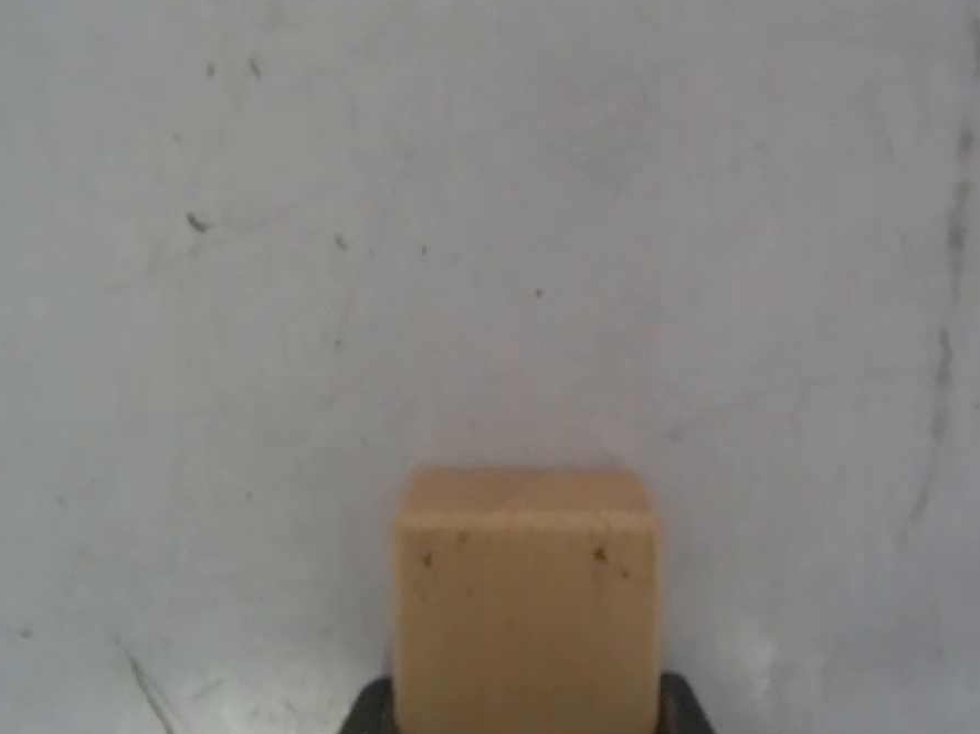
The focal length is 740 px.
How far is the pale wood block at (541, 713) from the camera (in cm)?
8.0
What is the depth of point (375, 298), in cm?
8.8
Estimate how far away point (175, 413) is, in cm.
8.9
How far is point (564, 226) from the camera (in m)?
0.087
